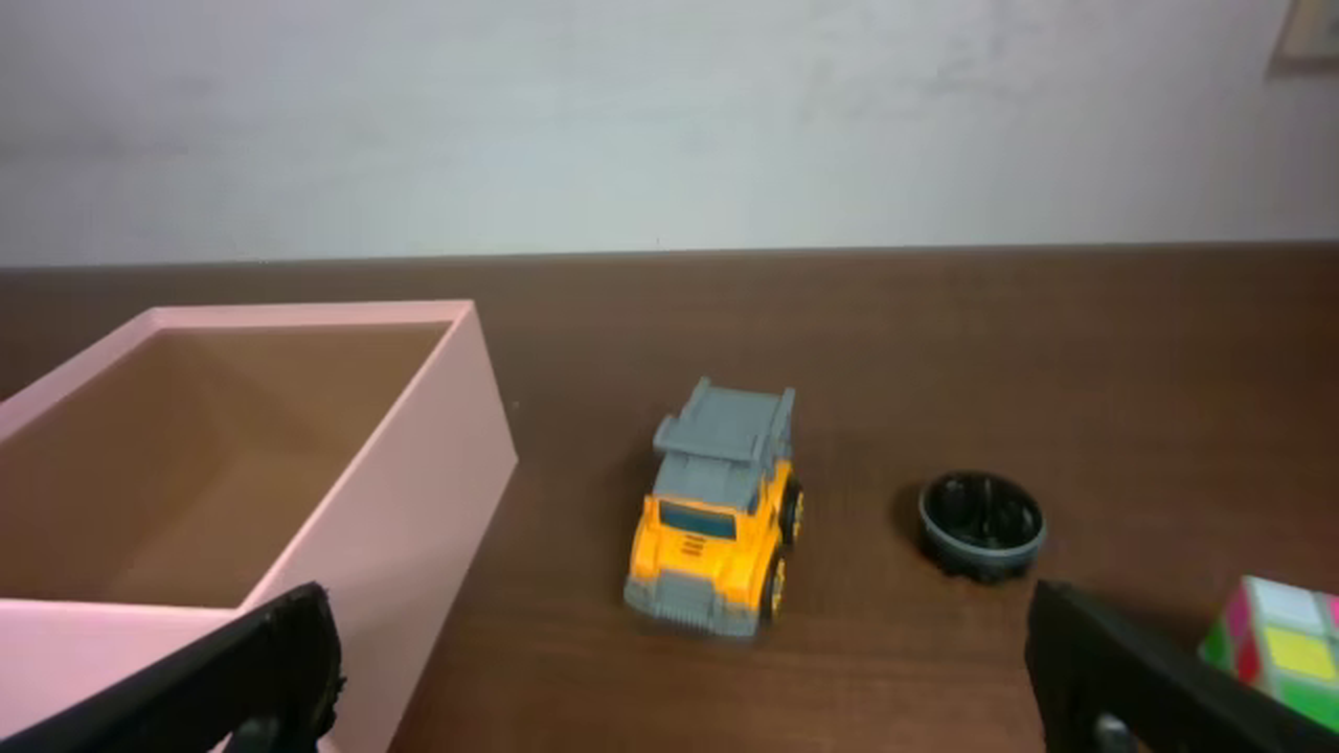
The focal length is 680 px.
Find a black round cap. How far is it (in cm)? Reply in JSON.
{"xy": [982, 521], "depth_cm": 29.8}
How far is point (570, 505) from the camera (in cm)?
35.9
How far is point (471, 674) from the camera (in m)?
0.278
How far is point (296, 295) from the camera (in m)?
0.619
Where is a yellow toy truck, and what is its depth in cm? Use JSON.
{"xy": [718, 507], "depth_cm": 26.4}
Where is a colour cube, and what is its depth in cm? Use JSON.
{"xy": [1281, 639], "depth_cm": 20.3}
